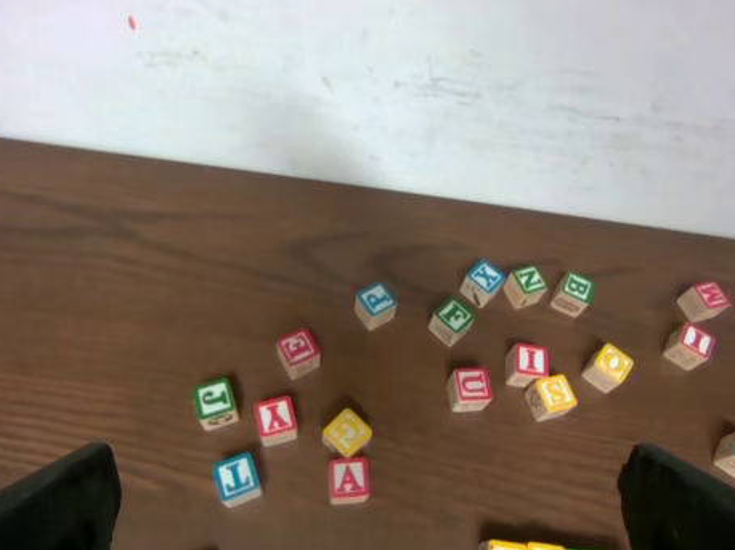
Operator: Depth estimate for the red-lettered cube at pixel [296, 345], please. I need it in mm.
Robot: 463 mm, roughly.
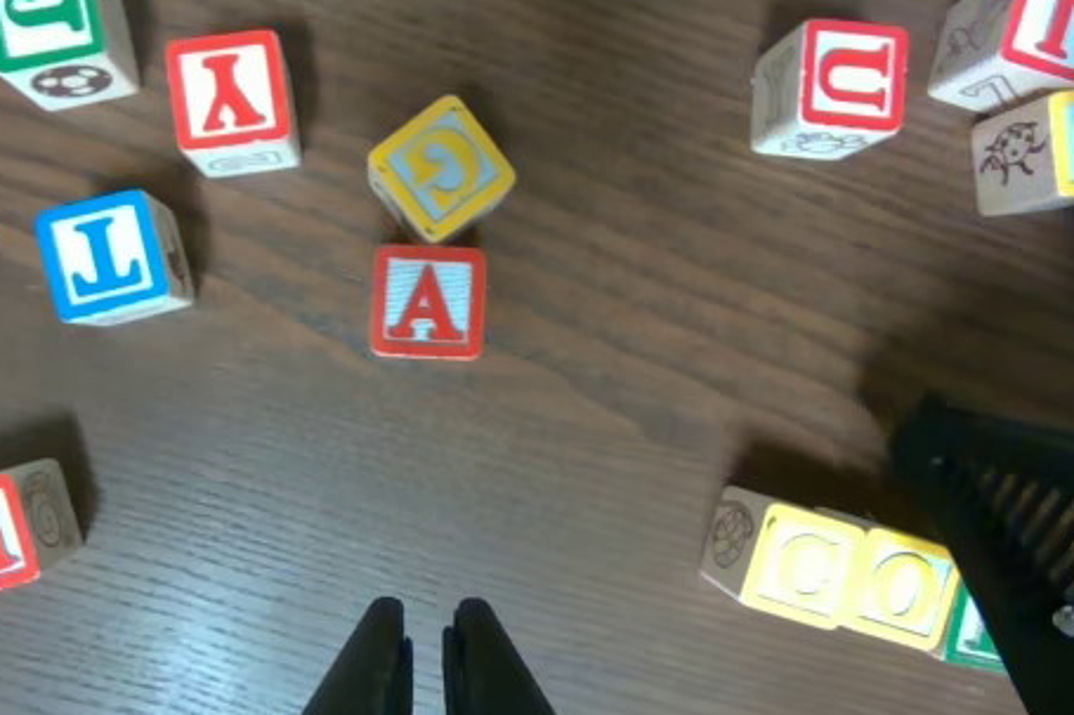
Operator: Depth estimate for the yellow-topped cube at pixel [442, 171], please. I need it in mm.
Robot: 207 mm, roughly.
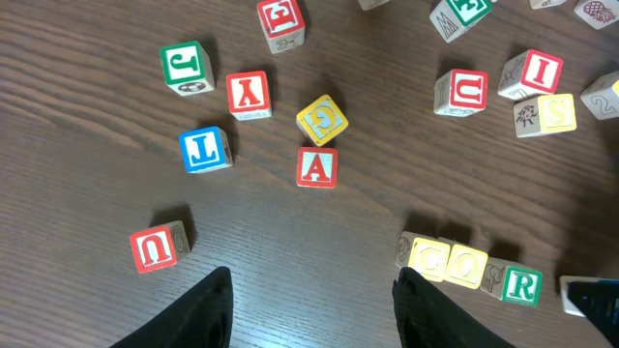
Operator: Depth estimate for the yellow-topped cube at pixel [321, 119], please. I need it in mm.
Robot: 241 mm, roughly.
